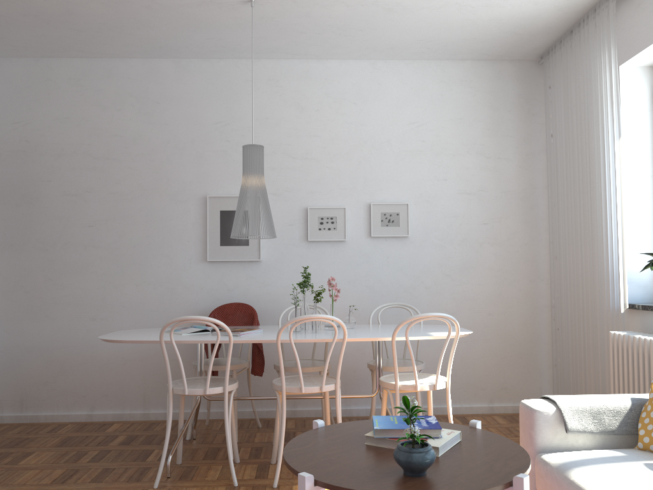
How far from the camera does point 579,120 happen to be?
13.0ft

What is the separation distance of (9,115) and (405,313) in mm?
3564

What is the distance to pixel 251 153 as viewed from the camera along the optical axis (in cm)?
355

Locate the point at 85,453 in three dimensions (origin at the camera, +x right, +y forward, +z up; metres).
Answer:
(-1.55, 3.64, -1.28)

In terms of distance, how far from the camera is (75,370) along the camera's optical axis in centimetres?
448

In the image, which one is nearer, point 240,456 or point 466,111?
point 240,456

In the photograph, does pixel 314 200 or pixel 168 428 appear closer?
pixel 168 428

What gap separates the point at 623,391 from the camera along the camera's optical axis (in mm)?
3226

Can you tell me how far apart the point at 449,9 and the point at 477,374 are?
9.08 ft

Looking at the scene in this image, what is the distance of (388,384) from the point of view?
3.20 metres

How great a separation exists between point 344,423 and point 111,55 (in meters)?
3.95

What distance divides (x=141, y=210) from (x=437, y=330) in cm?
254

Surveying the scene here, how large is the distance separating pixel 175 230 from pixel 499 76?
9.71ft

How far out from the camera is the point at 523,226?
4669 millimetres

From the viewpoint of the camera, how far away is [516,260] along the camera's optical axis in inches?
183

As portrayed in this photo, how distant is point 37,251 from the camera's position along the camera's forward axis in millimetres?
4500

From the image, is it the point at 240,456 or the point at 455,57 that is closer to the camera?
the point at 240,456

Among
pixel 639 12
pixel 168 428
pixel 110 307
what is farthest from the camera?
pixel 110 307

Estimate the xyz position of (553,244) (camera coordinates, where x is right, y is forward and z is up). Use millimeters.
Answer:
(1764, 4401, 79)

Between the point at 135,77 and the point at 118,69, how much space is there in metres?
0.15

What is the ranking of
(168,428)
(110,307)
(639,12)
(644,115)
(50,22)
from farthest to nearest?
(110,307) > (50,22) > (644,115) > (639,12) > (168,428)

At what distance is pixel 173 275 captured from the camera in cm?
454

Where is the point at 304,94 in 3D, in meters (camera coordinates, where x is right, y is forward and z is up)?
(-0.18, 4.64, 1.32)
